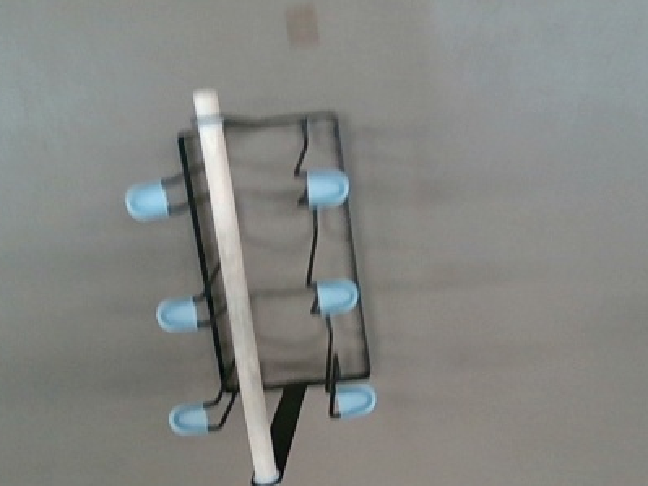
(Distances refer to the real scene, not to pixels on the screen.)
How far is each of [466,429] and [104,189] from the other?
376 mm

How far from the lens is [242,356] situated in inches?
15.25

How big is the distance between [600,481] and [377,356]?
0.23 m

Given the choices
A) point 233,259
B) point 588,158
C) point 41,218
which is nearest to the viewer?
point 233,259

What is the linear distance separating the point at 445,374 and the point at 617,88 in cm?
27.3

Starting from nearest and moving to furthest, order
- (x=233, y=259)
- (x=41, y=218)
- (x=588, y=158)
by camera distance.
(x=233, y=259), (x=588, y=158), (x=41, y=218)

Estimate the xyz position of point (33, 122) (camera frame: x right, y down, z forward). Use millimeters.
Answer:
(-239, -98, 529)

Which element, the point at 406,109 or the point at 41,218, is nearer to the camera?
the point at 406,109

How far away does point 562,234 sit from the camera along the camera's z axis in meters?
0.52

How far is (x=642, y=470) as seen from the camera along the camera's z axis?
0.55m

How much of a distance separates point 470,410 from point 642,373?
0.15m

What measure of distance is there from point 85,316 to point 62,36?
232mm

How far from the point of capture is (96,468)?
57.9 centimetres

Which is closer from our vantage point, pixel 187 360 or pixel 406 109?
pixel 406 109

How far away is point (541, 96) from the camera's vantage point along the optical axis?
19.67 inches

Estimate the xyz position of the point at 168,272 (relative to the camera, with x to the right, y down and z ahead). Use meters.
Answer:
(-0.133, 0.026, 0.543)

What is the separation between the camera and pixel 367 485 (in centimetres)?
56.5

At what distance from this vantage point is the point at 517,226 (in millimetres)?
518

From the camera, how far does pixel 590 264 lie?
1.702ft

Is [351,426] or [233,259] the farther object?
[351,426]

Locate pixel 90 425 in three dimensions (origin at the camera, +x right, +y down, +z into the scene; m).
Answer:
(-0.213, 0.167, 0.572)

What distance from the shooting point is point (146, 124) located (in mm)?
523

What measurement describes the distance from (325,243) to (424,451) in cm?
20.9
